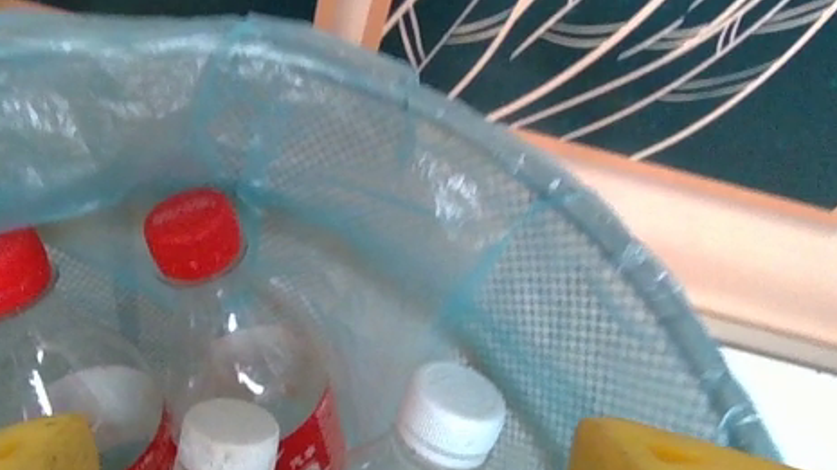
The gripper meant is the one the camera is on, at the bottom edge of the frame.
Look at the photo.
Does the end effector have to travel left to line up with the crinkly translucent blue plastic bag @ <420, 231>? No.
Tell me the along-axis distance from the gripper's tips to the red bottle cap @ <191, 231>. Answer in m. 0.128 m.
Horizontal alignment with the red bottle cap @ <191, 231> requires moving which way, left or right? Left.
